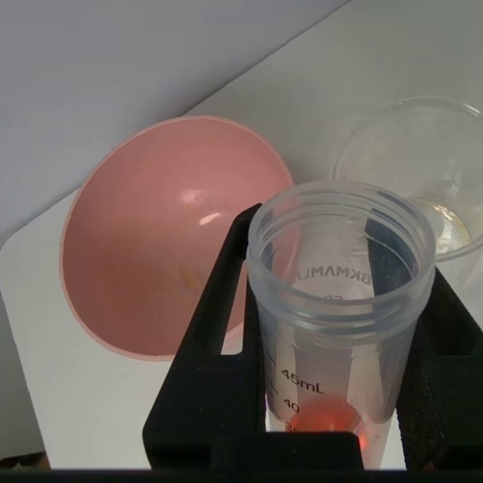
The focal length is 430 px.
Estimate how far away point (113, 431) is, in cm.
30.4
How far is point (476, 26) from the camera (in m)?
0.329
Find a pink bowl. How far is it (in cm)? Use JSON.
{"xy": [166, 193], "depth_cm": 31.1}
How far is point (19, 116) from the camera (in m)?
0.295
